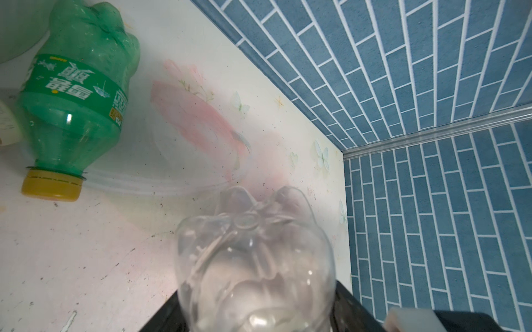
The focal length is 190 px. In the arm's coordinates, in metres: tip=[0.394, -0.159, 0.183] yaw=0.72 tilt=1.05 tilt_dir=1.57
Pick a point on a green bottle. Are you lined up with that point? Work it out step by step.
Green bottle: at (77, 95)
Spot straight below the gripper: (138, 259)
Gap right in the image ~ -0.075 m
Gap up in the image ~ 0.118 m
Image right, in the arm's axes = (cos(yaw), sin(yaw)) = (cos(0.72), sin(0.72)) = (0.752, 0.659)
Image up, in the arm's axes = (-sin(yaw), cos(yaw)) = (-0.659, 0.752)
Move = gap right * image right + gap up * image up = -0.075 * (0.752, 0.659) + 0.118 * (-0.659, 0.752) = (-0.134, 0.039) m
New position = tip + move = (0.394, -0.159) + (-0.134, 0.039) = (0.260, -0.120) m
Length of the move = sqrt((-0.134)**2 + 0.039**2) = 0.140 m
Lined up (within 0.02 m)? 0.140 >= 0.02, so no
